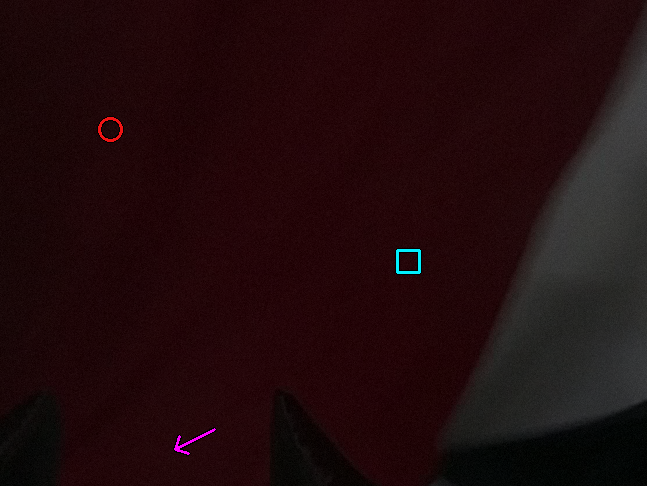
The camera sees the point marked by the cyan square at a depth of 10.9 inches.
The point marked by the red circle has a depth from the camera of 7.1 inches.
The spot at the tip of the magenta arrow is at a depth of 9.7 inches.
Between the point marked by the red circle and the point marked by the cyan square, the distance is 4.8 inches.
